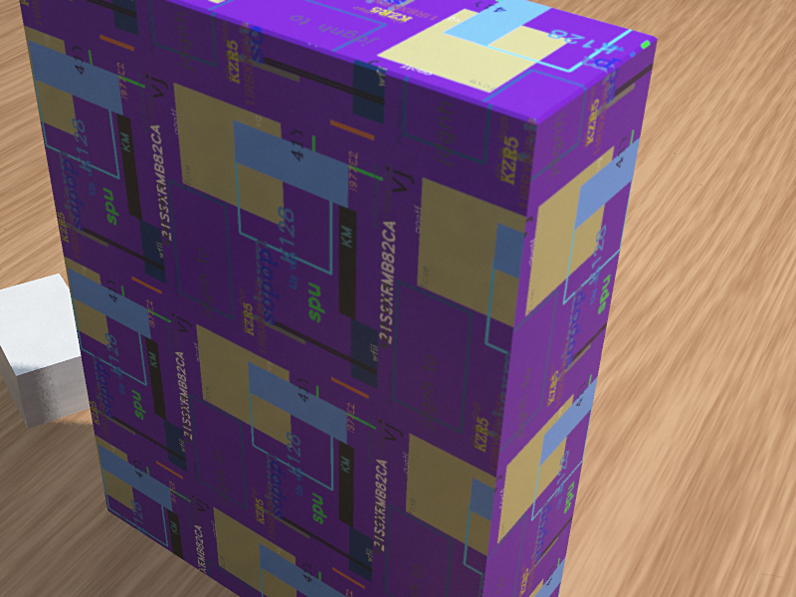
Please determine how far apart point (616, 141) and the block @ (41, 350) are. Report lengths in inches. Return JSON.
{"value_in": 11.3}
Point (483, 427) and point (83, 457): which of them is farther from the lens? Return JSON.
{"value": "point (83, 457)"}
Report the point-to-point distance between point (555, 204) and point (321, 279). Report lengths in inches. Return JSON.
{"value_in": 2.7}
